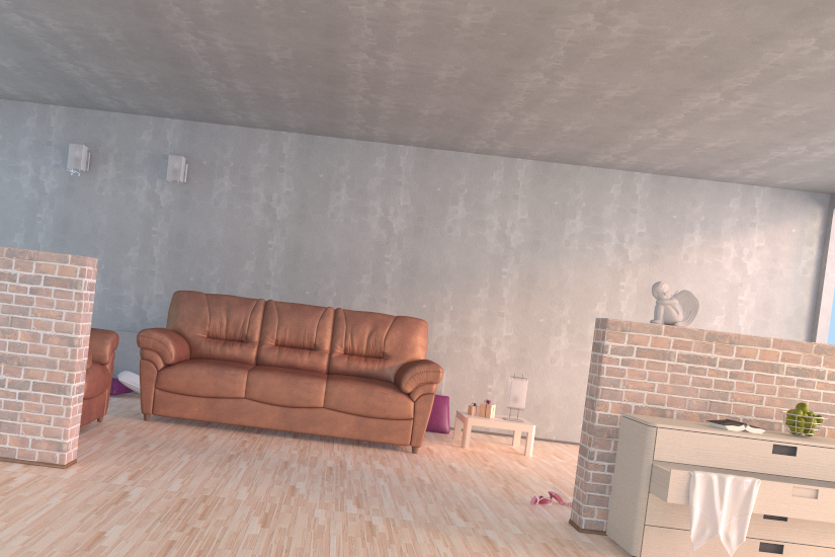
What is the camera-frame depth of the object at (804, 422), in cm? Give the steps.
Edges: (782, 415), (824, 420)
Physical size across the line of sight ~ 19.5 cm
Apparent size = sqrt((824 - 782)**2 + (420 - 415)**2) = 42 px
Focal length ~ 900 px
Distance from the camera = focal length * physical size / apparent size = 900 * 19.5 / 42 = 417.9 cm
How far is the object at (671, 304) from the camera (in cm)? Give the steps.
Edges: (654, 306), (698, 306)
Physical size across the line of sight ~ 22.0 cm
Apparent size = 698 - 654 = 44 px
Distance from the camera = focal length * physical size / apparent size = 900 * 22.0 / 44 = 450.0 cm
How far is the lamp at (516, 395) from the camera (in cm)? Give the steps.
Edges: (515, 376), (509, 420)
Physical size across the line of sight ~ 35.1 cm
Apparent size = sqrt((515 - 509)**2 + (420 - 376)**2) = 44 px
Distance from the camera = focal length * physical size / apparent size = 900 * 35.1 / 44 = 718.0 cm
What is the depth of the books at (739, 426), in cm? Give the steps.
Edges: (706, 420), (764, 431)
Physical size across the line of sight ~ 26.9 cm
Apparent size = sqrt((764 - 706)**2 + (431 - 420)**2) = 59 px
Distance from the camera = focal length * physical size / apparent size = 900 * 26.9 / 59 = 410.3 cm
